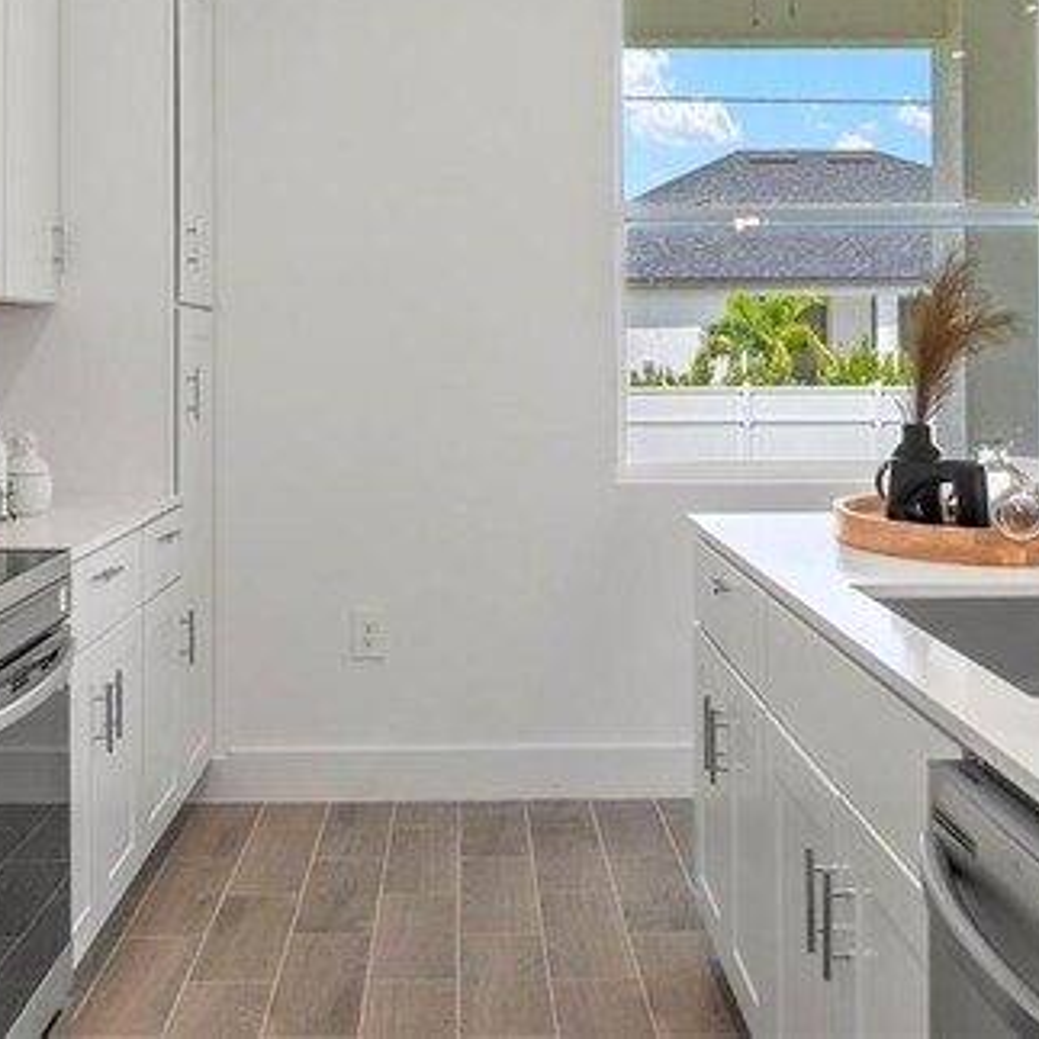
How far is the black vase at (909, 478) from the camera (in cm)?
211.0
